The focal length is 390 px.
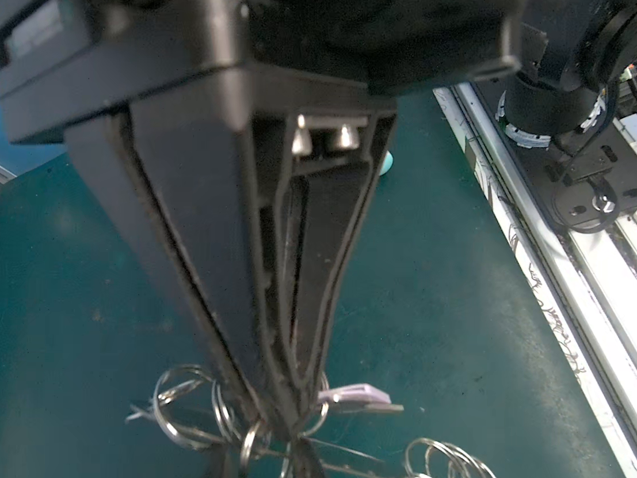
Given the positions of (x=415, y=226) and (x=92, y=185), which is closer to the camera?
(x=92, y=185)

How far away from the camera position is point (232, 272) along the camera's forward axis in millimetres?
66

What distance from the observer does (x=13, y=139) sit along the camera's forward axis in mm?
77

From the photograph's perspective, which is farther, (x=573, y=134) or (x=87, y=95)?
(x=573, y=134)

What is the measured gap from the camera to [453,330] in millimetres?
326

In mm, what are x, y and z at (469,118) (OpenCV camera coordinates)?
(139, -106, 399)

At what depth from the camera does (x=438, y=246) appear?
35.6 cm

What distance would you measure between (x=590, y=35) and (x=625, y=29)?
0.052 feet

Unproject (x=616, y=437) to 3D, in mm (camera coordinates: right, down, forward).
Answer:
(185, 117, 279)

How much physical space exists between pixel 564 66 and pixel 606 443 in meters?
0.226

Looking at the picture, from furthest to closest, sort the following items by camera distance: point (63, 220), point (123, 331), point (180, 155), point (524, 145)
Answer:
point (63, 220) → point (123, 331) → point (524, 145) → point (180, 155)

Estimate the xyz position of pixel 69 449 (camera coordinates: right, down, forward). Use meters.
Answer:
(-0.260, 0.205, 0.367)

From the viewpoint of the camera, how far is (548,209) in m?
0.338

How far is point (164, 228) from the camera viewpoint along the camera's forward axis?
0.228 ft

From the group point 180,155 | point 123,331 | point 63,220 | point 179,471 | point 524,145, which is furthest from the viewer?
point 63,220

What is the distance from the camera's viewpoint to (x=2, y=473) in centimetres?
37.7

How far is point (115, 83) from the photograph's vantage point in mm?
59

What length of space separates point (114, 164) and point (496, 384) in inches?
12.21

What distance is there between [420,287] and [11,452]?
0.466 meters

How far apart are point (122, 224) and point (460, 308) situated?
30.4cm

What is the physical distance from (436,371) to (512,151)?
0.615ft

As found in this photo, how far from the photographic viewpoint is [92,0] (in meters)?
0.059

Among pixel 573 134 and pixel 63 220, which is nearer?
pixel 573 134
